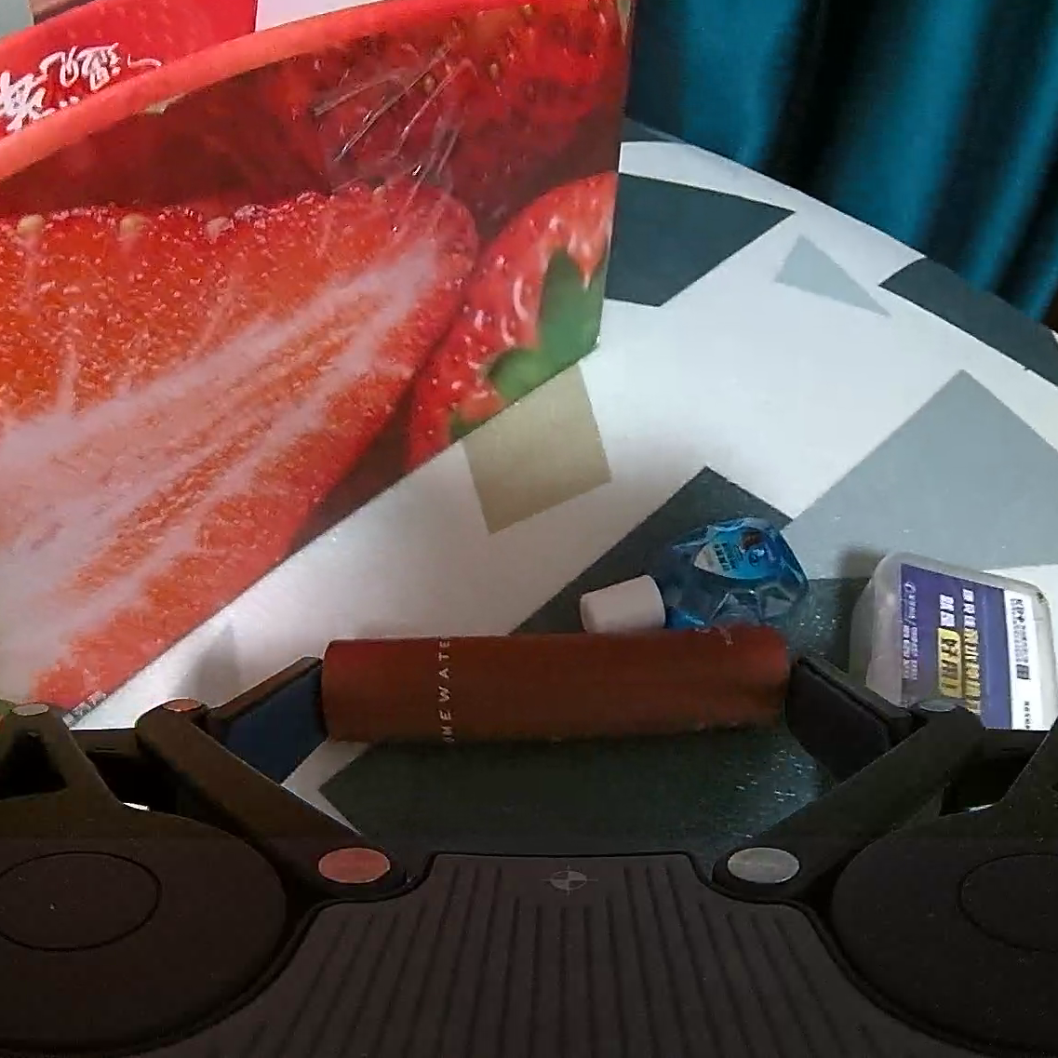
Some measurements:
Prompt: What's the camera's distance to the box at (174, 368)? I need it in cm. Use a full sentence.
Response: The box at (174, 368) has a depth from the camera of 12.0 cm.

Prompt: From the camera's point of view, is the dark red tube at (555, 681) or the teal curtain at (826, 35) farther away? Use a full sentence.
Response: Of the teal curtain at (826, 35) and the dark red tube at (555, 681), the more remote from the camera is the teal curtain.

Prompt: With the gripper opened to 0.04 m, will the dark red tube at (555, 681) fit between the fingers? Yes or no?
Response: Yes.

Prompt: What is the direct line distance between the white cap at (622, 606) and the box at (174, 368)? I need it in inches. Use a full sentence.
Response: The real-world distance between the white cap at (622, 606) and the box at (174, 368) is approximately 4.4 in.

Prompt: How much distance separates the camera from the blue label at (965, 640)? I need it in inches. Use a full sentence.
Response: Seen from the camera, the blue label at (965, 640) lies at a depth of 5.7 in.

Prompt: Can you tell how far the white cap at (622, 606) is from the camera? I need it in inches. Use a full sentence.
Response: The camera is separated from the white cap at (622, 606) by 6.5 in.

